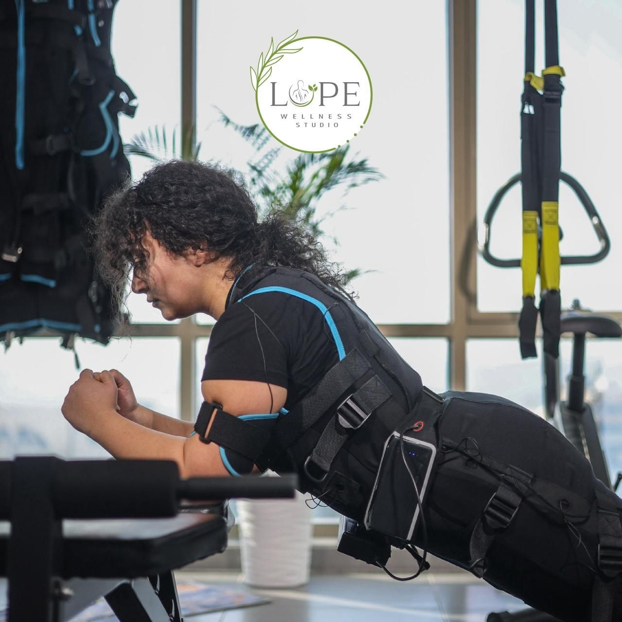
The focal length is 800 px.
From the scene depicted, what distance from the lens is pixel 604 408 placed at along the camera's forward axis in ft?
10.6

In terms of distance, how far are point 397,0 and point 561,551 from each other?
274 cm

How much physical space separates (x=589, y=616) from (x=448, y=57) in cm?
263

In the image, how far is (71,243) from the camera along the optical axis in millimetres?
2639

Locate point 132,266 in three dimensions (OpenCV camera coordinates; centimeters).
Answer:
(-29, -7, 130)

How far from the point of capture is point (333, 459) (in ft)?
3.69

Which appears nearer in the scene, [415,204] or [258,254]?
[258,254]

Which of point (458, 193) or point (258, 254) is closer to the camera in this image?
point (258, 254)

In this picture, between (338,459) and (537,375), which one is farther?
(537,375)

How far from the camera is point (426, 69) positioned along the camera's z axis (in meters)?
3.34

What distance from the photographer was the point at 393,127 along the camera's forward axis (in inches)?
131

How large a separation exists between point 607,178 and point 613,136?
0.58ft

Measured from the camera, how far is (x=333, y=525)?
3172mm

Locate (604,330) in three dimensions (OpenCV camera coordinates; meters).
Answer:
(0.87, 0.06, 2.36)

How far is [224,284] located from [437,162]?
2.21 metres

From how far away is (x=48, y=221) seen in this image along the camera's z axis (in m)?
2.61

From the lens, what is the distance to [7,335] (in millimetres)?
2625

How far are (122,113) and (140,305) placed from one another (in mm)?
790

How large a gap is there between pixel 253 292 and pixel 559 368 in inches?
69.7

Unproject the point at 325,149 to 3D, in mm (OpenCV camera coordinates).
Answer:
(55, -593, 2928)

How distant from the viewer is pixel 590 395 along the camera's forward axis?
3203 mm
